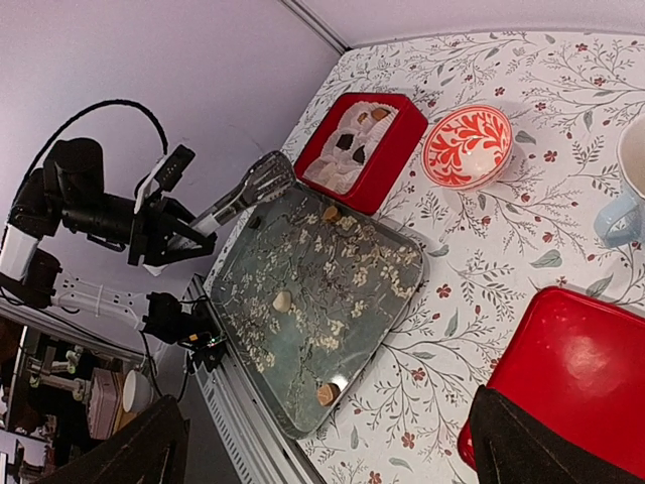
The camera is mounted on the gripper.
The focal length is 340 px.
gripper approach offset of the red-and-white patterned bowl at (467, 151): 0.342 metres
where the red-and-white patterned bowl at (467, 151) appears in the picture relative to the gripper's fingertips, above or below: above
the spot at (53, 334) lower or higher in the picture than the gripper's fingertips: higher
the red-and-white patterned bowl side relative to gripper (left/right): right
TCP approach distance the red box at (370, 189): 0.394 metres
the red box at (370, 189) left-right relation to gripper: right
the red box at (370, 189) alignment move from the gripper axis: 0.064 metres to the right, 0.047 metres down
